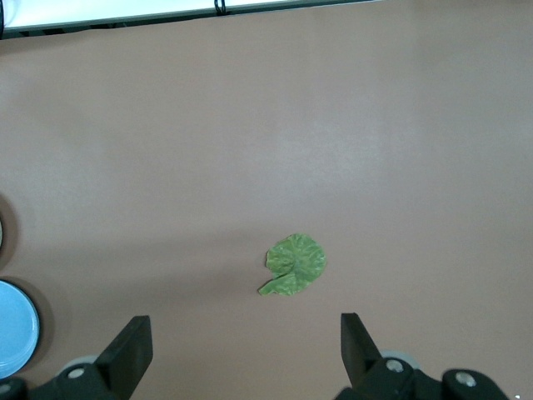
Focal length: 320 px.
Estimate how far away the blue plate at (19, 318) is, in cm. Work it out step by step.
True span: about 15.4 cm
Edge pixels: (19, 289), (19, 369)
Span in the image = 369 - 289 = 80 px
Distance = focal length * true span / span in the image = 320 * 15.4 / 80 = 61.6 cm
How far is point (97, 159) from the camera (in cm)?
62.5
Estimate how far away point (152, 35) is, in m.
0.62
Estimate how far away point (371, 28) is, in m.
0.61
